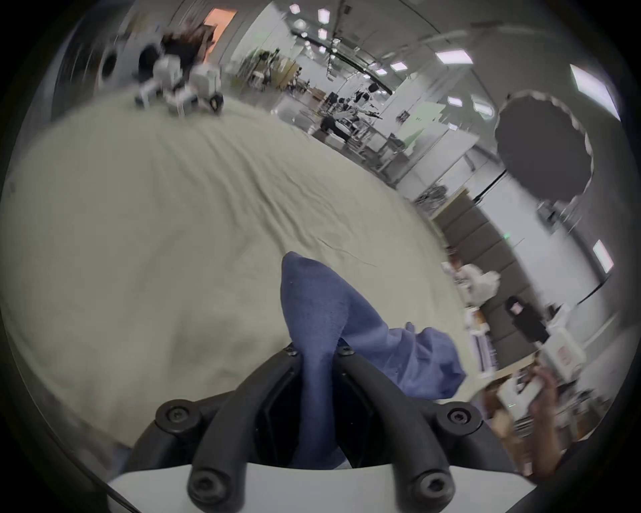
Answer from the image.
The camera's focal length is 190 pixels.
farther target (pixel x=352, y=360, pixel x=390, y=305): pixel x=390, y=305
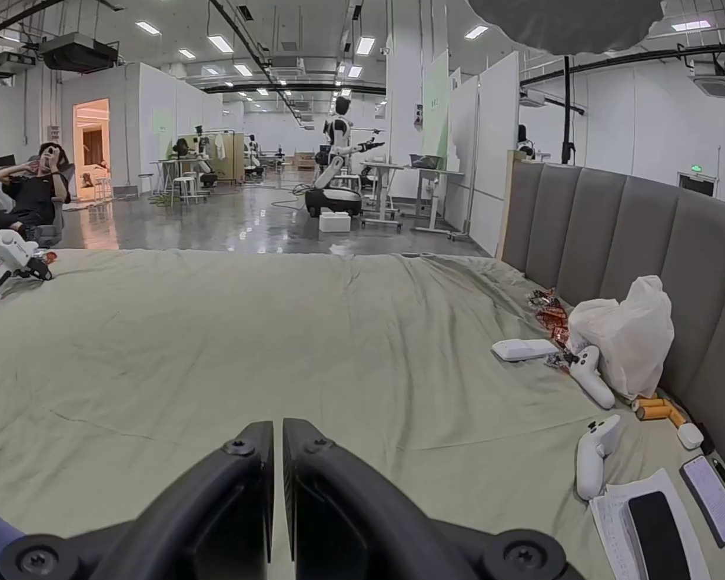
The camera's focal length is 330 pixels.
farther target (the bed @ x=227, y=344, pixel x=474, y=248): pixel x=474, y=248
